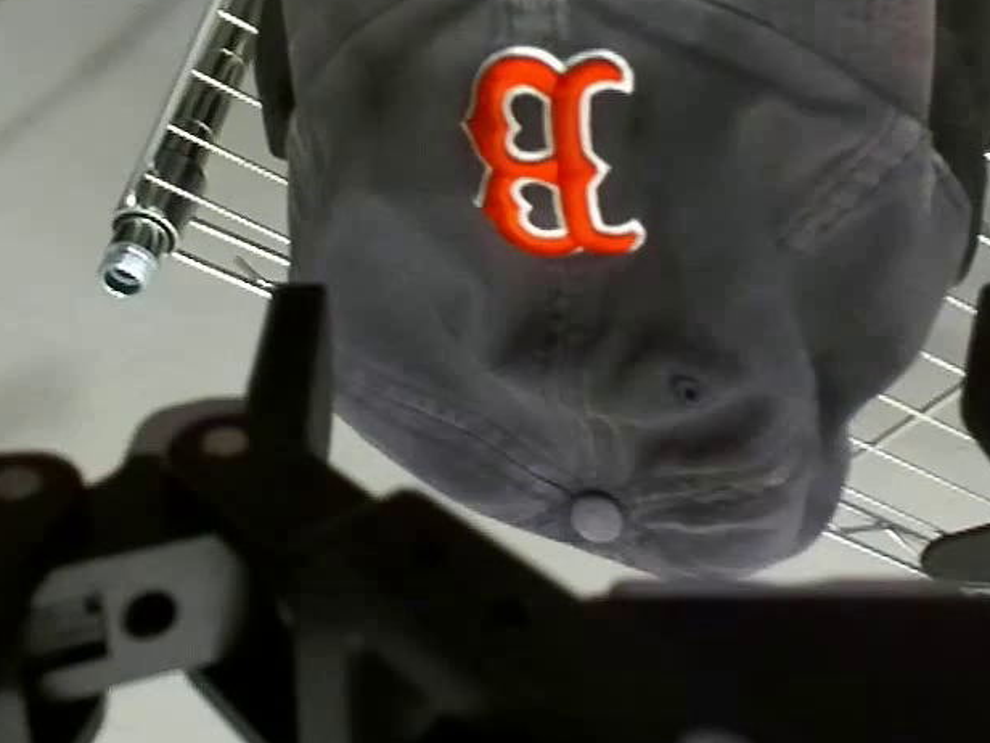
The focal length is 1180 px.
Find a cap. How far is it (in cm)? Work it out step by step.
Position in the image: (632, 201)
Opposite edges: (291, 124), (931, 84)
Apparent size = sqrt((931 - 291)^2 + (124 - 84)^2) = 641 px
True size: about 15.5 cm
Depth = focal length * true size / apparent size = 1180 * 15.5 / 641 = 28.5 cm
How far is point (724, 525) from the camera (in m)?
0.295
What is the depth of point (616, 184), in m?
0.281
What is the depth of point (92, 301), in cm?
82.7
